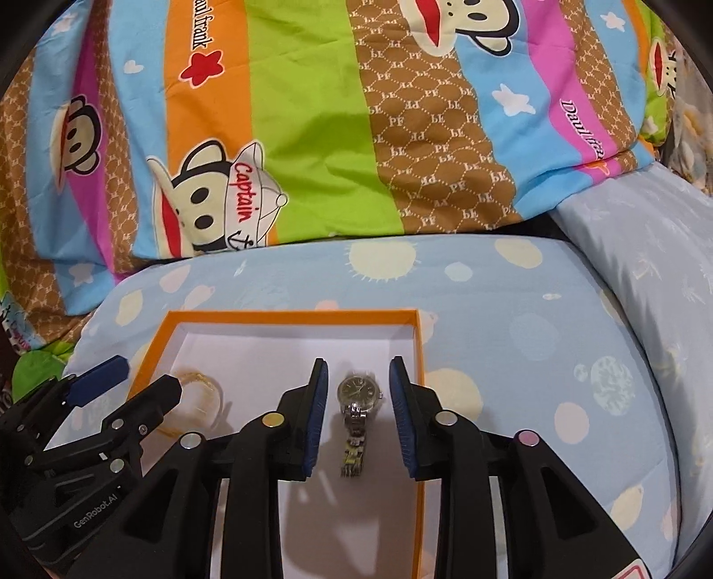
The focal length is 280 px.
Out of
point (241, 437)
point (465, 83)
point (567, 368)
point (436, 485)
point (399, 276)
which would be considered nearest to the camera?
point (241, 437)

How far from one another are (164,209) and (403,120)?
1.138 ft

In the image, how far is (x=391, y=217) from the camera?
312 mm

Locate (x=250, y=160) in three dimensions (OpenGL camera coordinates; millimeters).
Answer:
(-137, 178, -302)

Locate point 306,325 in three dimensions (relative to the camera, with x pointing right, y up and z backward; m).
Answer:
(-0.036, -0.018, -0.190)

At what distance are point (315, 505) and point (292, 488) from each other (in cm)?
1.7

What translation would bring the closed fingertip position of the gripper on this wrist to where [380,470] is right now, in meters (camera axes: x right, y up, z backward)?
(0.011, -0.059, -0.005)

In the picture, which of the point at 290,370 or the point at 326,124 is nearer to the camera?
the point at 290,370

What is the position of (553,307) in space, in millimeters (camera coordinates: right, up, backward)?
(162, -7, -188)

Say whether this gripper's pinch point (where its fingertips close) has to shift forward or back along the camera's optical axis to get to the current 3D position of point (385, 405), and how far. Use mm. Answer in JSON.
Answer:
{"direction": "forward", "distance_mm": 32}

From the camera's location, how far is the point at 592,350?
0.15 metres

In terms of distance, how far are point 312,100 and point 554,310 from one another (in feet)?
1.12

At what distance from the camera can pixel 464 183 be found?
10.22 inches

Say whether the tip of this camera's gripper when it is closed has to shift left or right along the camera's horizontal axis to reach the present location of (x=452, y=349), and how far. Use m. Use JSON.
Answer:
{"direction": "right", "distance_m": 0.064}

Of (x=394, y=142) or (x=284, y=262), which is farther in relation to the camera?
(x=394, y=142)

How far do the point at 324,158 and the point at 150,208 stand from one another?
0.917ft

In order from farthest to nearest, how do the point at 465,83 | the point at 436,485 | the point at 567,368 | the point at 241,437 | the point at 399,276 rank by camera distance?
1. the point at 465,83
2. the point at 399,276
3. the point at 567,368
4. the point at 436,485
5. the point at 241,437

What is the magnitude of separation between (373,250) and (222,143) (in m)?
0.25

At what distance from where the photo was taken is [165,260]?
0.35m

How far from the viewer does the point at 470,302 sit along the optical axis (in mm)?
206

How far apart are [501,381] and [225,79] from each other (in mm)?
459

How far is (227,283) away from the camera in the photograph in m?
0.26

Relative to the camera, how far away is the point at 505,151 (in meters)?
0.26

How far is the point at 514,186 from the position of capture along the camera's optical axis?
23.8cm

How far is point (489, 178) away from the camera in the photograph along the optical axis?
0.24 metres

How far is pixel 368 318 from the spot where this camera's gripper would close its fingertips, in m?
0.06

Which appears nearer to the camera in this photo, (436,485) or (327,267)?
(436,485)
